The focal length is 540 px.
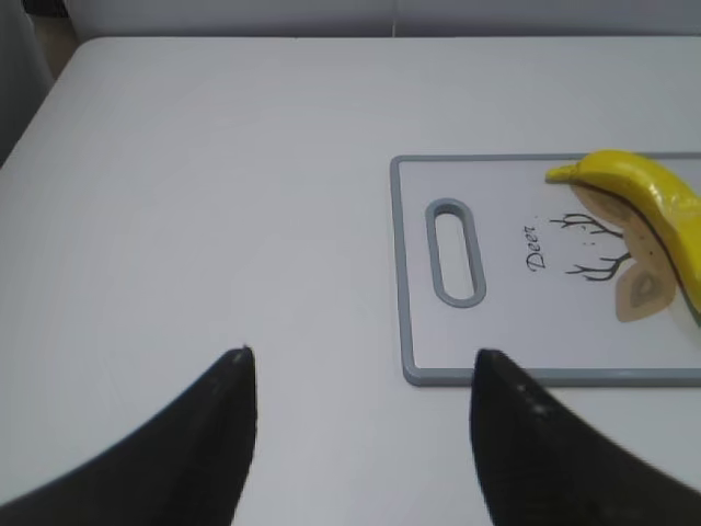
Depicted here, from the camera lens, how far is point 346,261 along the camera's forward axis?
0.439 m

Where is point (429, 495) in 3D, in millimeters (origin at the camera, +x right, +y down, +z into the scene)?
(46, 150, 326)

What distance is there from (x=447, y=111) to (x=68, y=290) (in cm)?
38.9

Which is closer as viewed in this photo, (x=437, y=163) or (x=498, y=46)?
(x=437, y=163)

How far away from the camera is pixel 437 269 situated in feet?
1.395

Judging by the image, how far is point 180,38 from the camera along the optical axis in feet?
2.171

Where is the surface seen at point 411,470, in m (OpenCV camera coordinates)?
(0.036, 0.139, 0.335)

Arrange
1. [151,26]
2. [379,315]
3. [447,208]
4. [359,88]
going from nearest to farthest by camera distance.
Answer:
[379,315], [447,208], [359,88], [151,26]

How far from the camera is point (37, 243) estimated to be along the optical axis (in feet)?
1.513

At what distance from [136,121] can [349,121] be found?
0.222 metres

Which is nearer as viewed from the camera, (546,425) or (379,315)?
(546,425)

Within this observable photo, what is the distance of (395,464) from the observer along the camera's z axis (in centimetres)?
33.8

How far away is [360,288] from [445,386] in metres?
0.100

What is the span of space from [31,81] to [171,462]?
73.7cm

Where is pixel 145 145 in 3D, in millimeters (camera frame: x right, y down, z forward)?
(-207, -101, 538)

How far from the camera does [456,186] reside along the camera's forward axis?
0.482m

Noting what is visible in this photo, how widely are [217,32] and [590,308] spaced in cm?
53.9

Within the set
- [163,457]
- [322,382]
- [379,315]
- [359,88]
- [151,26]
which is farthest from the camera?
[151,26]

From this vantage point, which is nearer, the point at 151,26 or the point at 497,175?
the point at 497,175

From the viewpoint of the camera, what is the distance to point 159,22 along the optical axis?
66.4 cm

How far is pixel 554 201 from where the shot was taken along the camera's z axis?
46.7cm

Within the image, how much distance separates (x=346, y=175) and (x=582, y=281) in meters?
0.221

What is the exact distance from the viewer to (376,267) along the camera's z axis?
1.423 ft
